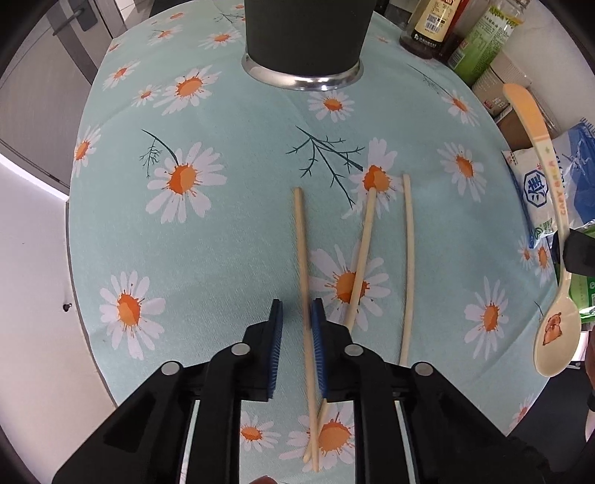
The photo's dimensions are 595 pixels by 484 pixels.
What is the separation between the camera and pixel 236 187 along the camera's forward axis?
142 millimetres

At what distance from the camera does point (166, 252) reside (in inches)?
5.17

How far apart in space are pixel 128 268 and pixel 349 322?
0.496ft

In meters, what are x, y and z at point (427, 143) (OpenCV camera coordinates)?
(0.111, -0.091, 0.160)

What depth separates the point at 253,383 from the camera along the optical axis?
0.065 m

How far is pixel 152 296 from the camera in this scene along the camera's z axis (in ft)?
0.412

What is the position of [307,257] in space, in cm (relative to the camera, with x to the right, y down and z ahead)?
(0.5, 0.5, 13.6)

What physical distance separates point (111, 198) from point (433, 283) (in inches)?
9.92

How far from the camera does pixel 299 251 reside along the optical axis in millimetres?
136

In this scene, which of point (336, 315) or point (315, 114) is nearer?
point (336, 315)

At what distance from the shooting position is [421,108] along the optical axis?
169 millimetres

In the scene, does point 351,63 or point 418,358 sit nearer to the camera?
point 418,358

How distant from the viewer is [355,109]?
0.161 meters

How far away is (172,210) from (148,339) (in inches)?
3.49

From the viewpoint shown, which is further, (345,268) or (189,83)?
(189,83)

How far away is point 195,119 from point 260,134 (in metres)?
0.061

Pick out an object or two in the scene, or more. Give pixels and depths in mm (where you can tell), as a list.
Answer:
- daisy tablecloth (222, 231): 136 mm
- green jar (483, 40)
- black utensil holder (303, 37)

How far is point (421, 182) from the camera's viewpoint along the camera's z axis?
0.497 ft
